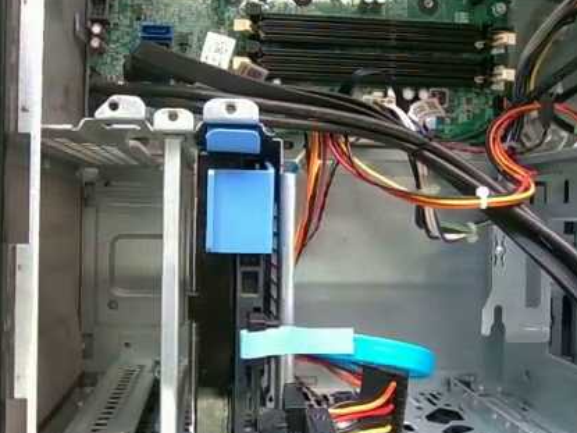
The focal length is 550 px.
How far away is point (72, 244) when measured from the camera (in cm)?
29.3

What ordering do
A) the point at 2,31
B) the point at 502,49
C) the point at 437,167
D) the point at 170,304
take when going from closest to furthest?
1. the point at 2,31
2. the point at 170,304
3. the point at 437,167
4. the point at 502,49

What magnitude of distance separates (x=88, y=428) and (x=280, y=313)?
9.6cm

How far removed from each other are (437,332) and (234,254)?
0.691ft

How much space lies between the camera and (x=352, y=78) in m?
0.290

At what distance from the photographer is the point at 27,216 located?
15.6 centimetres

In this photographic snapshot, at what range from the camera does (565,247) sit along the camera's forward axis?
0.759 feet

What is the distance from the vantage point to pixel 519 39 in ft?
1.121

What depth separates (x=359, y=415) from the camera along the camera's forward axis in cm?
17.9

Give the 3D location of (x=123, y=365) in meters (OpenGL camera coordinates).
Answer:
(-0.093, -0.083, -0.304)

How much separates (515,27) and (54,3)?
0.266 meters

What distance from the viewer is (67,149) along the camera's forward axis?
0.231 meters

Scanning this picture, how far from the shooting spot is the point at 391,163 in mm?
338

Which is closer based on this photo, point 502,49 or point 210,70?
point 210,70

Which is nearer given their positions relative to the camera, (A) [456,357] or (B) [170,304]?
(B) [170,304]

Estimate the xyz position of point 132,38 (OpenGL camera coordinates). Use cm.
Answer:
(-8.7, 9.9, -30.3)

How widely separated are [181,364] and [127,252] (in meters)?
0.156

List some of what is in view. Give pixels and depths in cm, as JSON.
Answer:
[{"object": "drive cage", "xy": [117, 336], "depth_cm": 31.5}]
